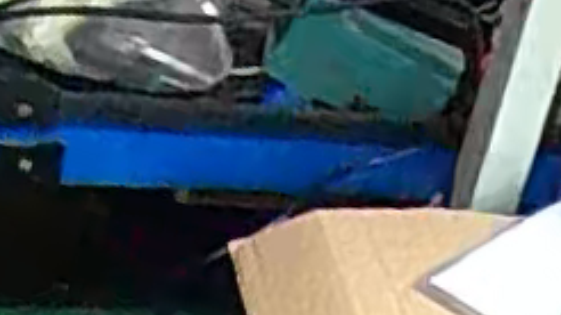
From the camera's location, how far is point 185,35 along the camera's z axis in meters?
0.997

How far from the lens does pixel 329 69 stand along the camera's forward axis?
3.335 ft

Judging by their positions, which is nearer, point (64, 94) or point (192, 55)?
point (64, 94)

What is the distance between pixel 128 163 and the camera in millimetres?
938

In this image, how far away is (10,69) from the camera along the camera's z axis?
0.902m

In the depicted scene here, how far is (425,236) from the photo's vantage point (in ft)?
2.730

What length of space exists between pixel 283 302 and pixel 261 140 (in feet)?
0.668

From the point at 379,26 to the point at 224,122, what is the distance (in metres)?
0.138

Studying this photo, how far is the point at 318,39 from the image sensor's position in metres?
1.001

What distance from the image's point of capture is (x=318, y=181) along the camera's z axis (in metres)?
0.983

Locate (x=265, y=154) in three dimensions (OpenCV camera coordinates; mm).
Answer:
(-11, -3, 972)

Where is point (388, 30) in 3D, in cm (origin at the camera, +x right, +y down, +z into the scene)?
(8.2, -9.6, 96.3)

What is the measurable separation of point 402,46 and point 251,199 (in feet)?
0.556

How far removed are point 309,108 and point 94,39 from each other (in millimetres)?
169

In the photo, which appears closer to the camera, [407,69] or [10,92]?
[10,92]

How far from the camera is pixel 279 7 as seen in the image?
99.9 centimetres

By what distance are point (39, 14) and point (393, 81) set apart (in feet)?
0.916

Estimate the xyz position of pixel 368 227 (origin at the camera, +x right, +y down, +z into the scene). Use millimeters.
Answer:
(58, 46, 839)

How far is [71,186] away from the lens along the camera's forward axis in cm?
94.1

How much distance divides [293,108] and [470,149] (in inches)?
5.64
